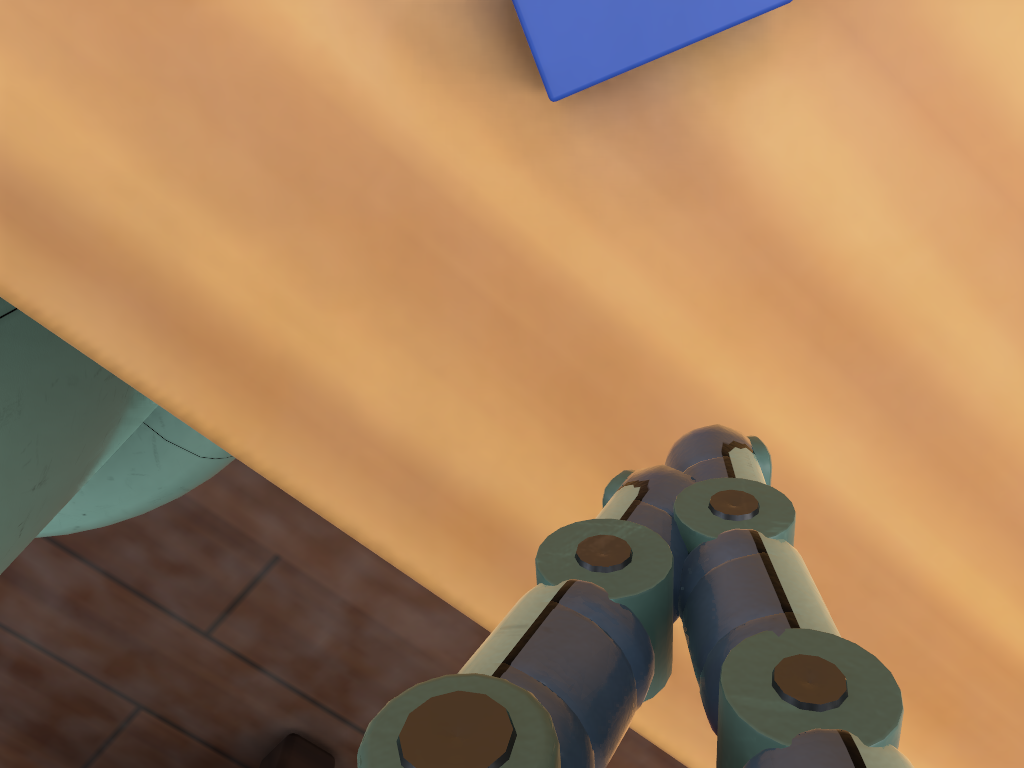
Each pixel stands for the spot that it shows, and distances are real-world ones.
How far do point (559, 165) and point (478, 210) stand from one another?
0.02 m

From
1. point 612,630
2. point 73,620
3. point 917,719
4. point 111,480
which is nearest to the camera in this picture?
point 612,630

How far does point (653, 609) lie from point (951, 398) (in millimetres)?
158

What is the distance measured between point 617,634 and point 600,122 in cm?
13.1

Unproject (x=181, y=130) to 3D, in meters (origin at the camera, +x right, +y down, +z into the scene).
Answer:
(-0.066, -0.051, 0.179)

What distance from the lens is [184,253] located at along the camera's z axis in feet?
0.62

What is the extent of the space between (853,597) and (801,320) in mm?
78

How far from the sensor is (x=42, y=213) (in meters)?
0.19

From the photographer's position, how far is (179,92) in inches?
6.91

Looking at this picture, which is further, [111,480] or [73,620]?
[73,620]

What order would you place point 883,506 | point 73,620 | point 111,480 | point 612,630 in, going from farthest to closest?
1. point 73,620
2. point 111,480
3. point 883,506
4. point 612,630

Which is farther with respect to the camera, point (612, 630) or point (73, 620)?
point (73, 620)

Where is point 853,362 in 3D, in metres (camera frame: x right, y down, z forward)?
(0.076, -0.005, 0.198)

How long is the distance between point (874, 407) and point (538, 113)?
0.10 metres

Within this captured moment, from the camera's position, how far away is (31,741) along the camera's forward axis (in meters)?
0.91

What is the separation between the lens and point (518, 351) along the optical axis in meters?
0.20

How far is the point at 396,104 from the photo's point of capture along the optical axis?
0.18 meters

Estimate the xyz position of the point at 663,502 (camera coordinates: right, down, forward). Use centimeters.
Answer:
(1.4, 1.1, 8.1)

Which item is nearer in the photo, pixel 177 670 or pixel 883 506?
pixel 883 506

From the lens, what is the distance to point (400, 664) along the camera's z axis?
2.810 feet

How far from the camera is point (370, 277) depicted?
19.1 centimetres

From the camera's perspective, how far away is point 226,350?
0.20 metres

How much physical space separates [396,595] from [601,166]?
696mm
